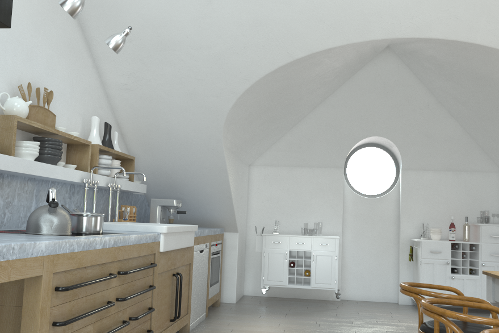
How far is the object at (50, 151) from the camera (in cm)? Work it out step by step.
Endpoints: (39, 150), (62, 152)
Physical size ≈ 17.6 cm
Size in pixels = sqrt((62 - 39)^2 + (152 - 150)^2) = 23 px
Focal length ≈ 500 px
Depth = focal length * physical size / size in pixels = 500 * 17.6 / 23 = 382.6 cm
